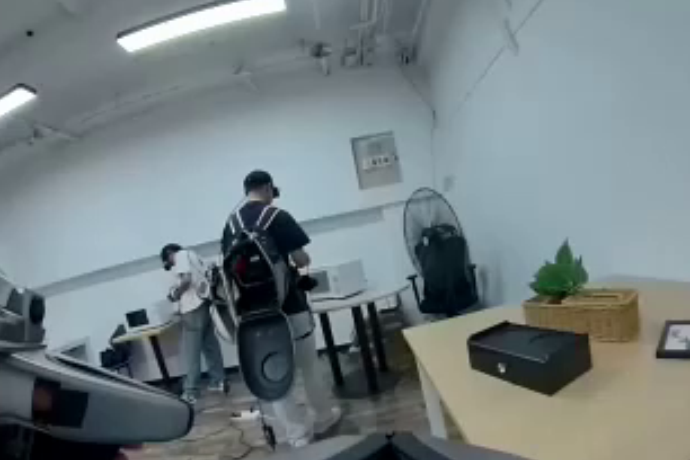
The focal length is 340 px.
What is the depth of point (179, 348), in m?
3.19
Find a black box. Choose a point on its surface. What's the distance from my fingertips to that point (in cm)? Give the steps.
Where the fingertips would meet: at (376, 429), depth ≈ 10.7 cm
Black box: at (526, 357), depth ≈ 62.7 cm
Forward = object depth − fingertip depth = 62.7 − 10.7 = 52.0 cm
Right of the fingertips ≈ 25.9 cm
Down from the fingertips ≈ 11.8 cm
Distance = √(forward² + right² + down²) = √(52.0² + 25.9² + 11.8²) = 59.3 cm
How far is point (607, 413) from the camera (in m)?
0.48
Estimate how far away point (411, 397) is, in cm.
220.9
